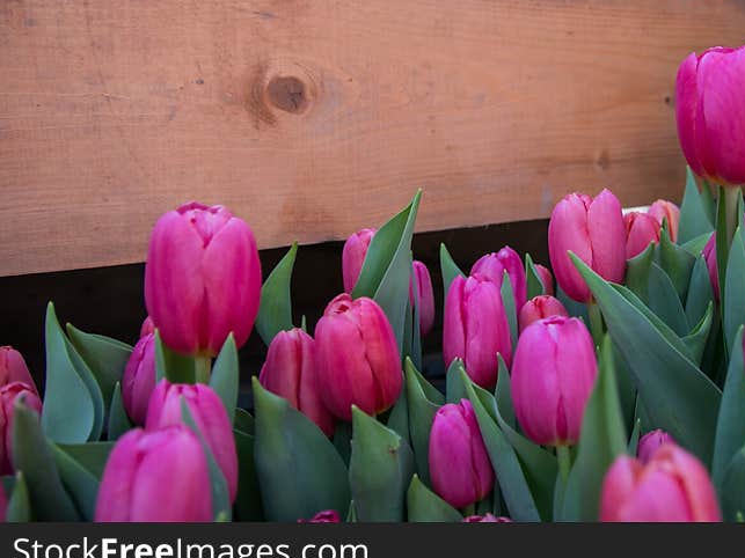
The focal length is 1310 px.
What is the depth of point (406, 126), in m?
1.133
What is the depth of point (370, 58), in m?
1.096
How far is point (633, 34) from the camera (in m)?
1.284
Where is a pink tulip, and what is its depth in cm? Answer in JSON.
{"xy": [202, 279], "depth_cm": 51.4}
